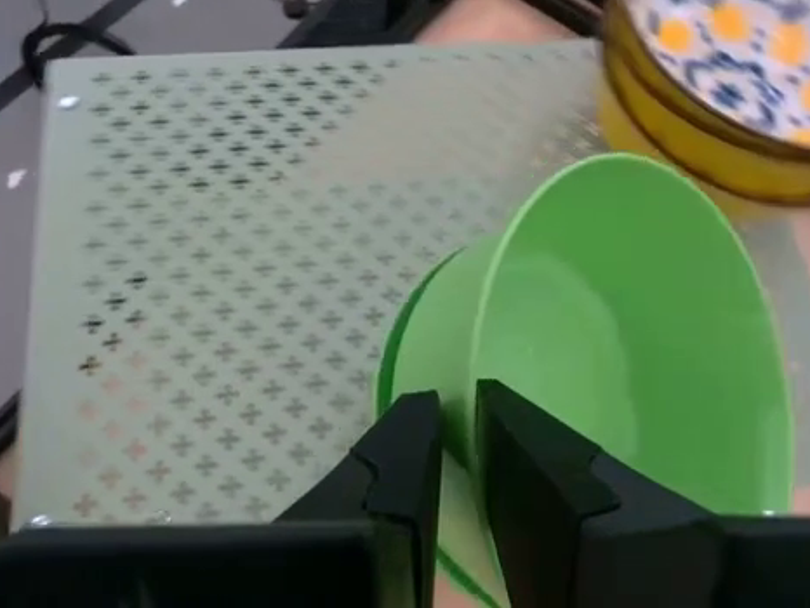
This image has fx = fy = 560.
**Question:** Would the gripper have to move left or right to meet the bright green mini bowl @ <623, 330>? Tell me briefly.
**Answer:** Right for the bright green mini bowl @ <623, 330>.

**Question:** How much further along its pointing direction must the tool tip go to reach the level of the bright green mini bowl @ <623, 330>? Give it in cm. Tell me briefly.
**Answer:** Around 6.1 centimetres forward.

